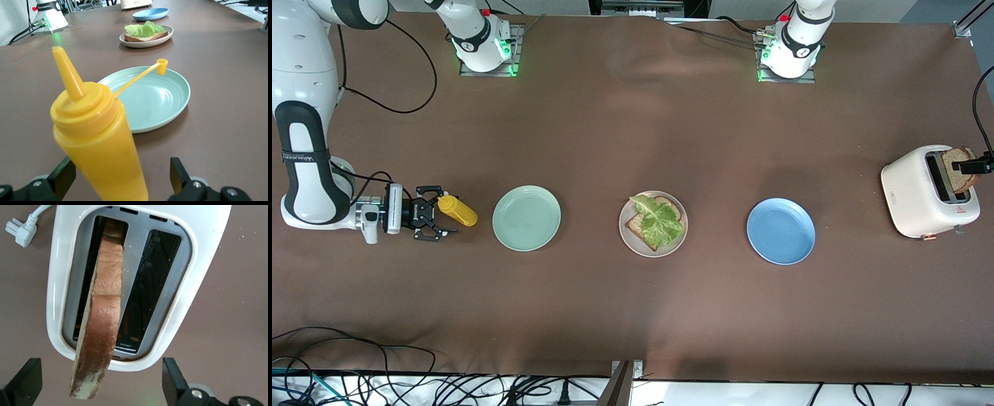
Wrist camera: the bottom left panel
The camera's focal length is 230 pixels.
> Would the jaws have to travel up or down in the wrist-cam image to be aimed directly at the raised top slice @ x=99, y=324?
up
